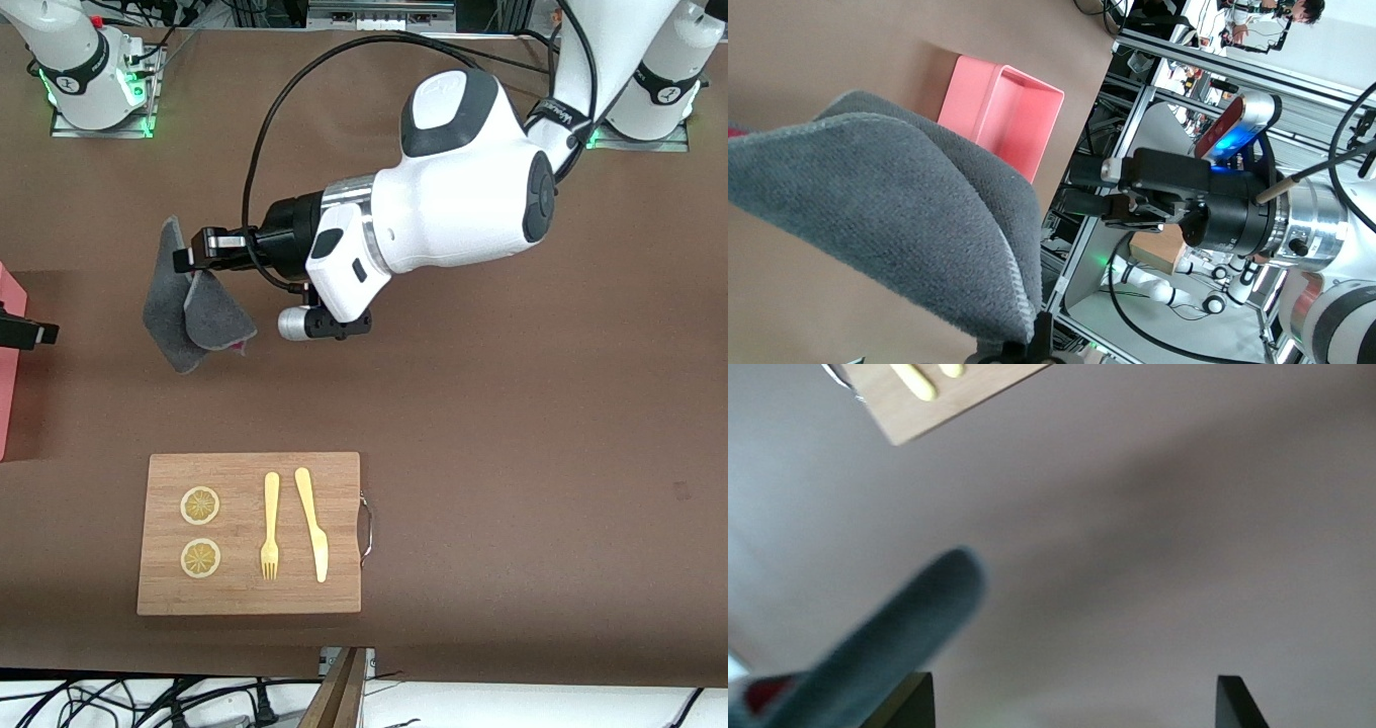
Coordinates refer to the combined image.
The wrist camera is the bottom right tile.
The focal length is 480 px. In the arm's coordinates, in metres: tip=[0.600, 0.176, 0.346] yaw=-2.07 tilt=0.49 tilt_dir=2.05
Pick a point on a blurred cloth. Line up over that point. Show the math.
Blurred cloth: pixel (875, 657)
Where the gripper would land: (1200, 400)
Offset right in the picture ≈ -0.162 m
Offset up in the picture ≈ -0.094 m
Picture right, in the arm's axes = (cos(yaw), sin(yaw)) = (cos(-2.07), sin(-2.07)) = (-0.479, -0.878)
Picture up, in the arm's axes = (-sin(yaw), cos(yaw)) = (0.878, -0.479)
Move = offset right × picture right + offset up × picture up = -0.162 × (-0.479, -0.878) + (-0.094) × (0.878, -0.479) = (-0.005, 0.187) m
New position = tip + move = (0.600, 0.176) + (-0.005, 0.187) = (0.595, 0.363) m
Length of the move = √((-0.005)² + 0.187²) = 0.187 m
Lined up to begin with (within 0.02 m)? 0.187 ≥ 0.02, so no
